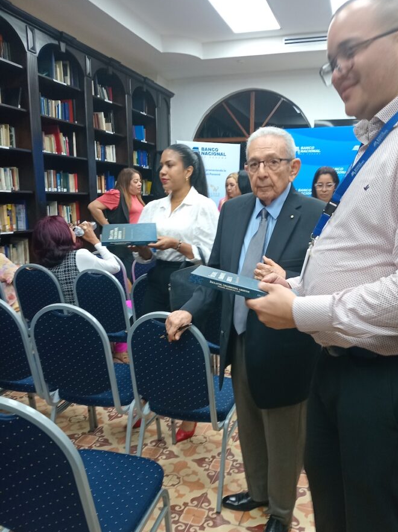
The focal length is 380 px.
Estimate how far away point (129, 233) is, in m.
1.83
